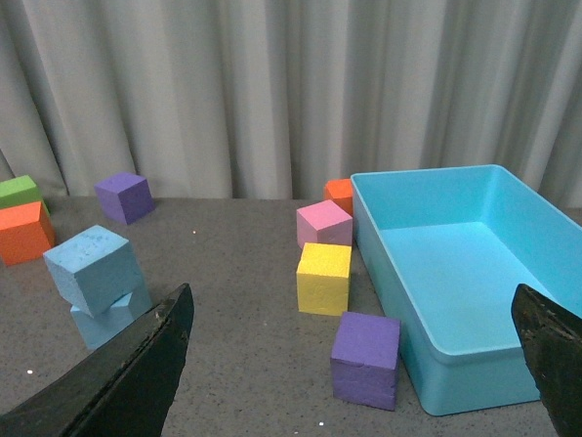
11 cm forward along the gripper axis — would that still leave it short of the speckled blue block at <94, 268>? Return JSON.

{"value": true}

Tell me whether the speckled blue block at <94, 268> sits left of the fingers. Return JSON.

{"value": true}

